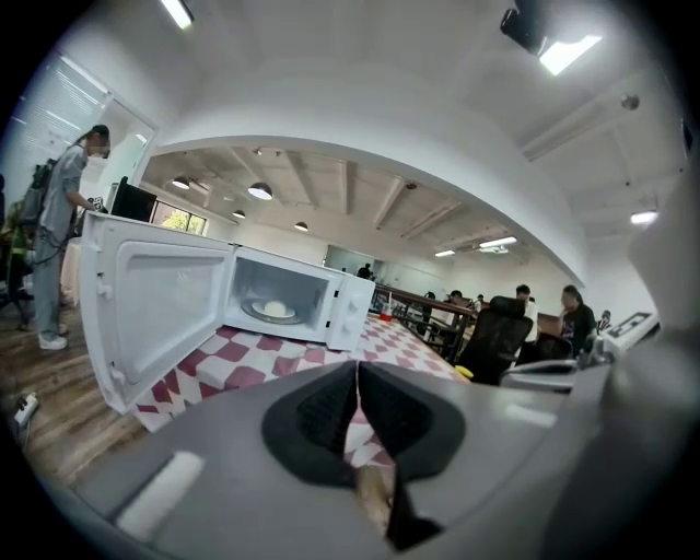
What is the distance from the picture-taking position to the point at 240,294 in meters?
0.58

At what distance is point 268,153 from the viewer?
9.395 feet

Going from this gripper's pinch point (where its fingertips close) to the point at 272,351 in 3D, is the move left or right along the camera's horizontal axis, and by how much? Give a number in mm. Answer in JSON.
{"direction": "left", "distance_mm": 237}

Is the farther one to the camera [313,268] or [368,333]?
[368,333]

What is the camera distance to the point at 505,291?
360.5 centimetres

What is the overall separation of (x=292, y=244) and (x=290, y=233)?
13.45 inches

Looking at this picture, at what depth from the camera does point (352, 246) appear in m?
4.85

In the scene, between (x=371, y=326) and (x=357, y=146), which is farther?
(x=357, y=146)

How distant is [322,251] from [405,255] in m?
2.52

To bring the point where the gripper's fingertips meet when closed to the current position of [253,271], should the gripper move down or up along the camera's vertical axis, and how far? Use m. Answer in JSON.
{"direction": "up", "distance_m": 0.086}

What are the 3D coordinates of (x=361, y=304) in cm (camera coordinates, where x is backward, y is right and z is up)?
(-53.3, 2.9, -8.3)

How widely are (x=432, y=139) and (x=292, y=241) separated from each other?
4279 mm

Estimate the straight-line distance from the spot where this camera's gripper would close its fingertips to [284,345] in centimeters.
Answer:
46.3

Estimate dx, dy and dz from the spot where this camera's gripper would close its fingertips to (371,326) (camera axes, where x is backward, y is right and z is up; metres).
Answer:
(-0.824, 0.101, -0.221)

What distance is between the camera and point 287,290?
73.2 cm

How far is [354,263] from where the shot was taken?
491.2cm

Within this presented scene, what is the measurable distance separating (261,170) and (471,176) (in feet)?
14.79

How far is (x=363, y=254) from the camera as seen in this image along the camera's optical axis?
4.87 m

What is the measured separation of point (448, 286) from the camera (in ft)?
16.38

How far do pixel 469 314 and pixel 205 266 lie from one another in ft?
5.80

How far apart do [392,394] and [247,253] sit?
1.642 ft

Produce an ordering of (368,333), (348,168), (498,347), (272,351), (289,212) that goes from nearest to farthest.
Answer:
(272,351)
(368,333)
(498,347)
(348,168)
(289,212)

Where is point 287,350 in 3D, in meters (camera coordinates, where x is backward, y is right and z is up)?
(-0.458, -0.198, -0.216)

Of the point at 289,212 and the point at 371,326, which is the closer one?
the point at 371,326

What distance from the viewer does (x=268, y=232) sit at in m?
4.61

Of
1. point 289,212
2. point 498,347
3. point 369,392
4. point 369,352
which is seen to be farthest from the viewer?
point 289,212

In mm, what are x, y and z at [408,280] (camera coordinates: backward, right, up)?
(-4908, 1712, -40)
